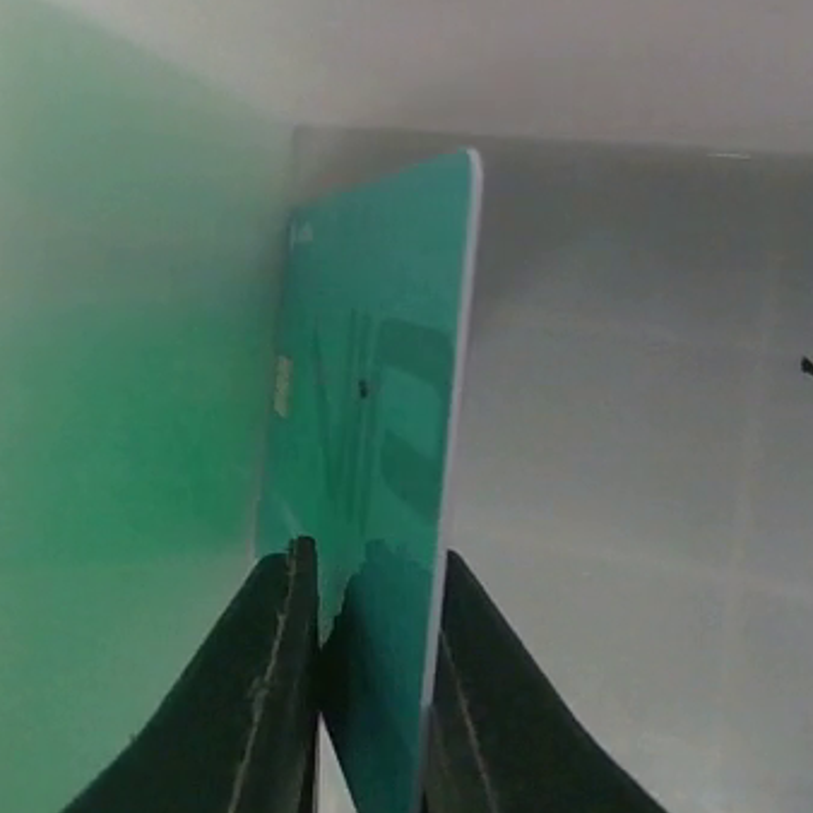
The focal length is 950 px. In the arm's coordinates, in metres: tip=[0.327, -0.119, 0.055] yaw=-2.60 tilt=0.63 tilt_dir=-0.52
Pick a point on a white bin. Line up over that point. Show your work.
White bin: pixel (56, 174)
Where the gripper would land: (359, 600)
Gap right in the image: about -0.026 m
Gap up in the image: about 0.042 m
Image right, in the arm's axes = (cos(yaw), sin(yaw)) = (cos(-2.60), sin(-2.60)) = (-0.857, -0.516)
Image up, in the arm's axes = (-sin(yaw), cos(yaw)) = (0.516, -0.857)
Move = gap right * image right + gap up * image up = -0.026 * (-0.857, -0.516) + 0.042 * (0.516, -0.857) = (0.044, -0.023) m
New position = tip + move = (0.327, -0.119) + (0.044, -0.023) = (0.371, -0.142) m
Length of the move = sqrt(0.044^2 + (-0.023)^2) = 0.050 m
Lined up before moving (within 0.02 m)? 0.050 >= 0.02, so no
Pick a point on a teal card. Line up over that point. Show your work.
Teal card: pixel (378, 390)
Where the gripper would land: (359, 600)
Gap right in the image: about 0.003 m
Gap up in the image: about 0.021 m
Image right, in the arm's axes = (cos(yaw), sin(yaw)) = (cos(-2.60), sin(-2.60)) = (-0.857, -0.516)
Image up, in the arm's axes = (-sin(yaw), cos(yaw)) = (0.516, -0.857)
Move = gap right * image right + gap up * image up = 0.003 * (-0.857, -0.516) + 0.021 * (0.516, -0.857) = (0.008, -0.020) m
New position = tip + move = (0.327, -0.119) + (0.008, -0.020) = (0.335, -0.139) m
Length of the move = sqrt(0.008^2 + (-0.020)^2) = 0.022 m
Lined up before moving (within 0.02 m)? 0.022 >= 0.02, so no
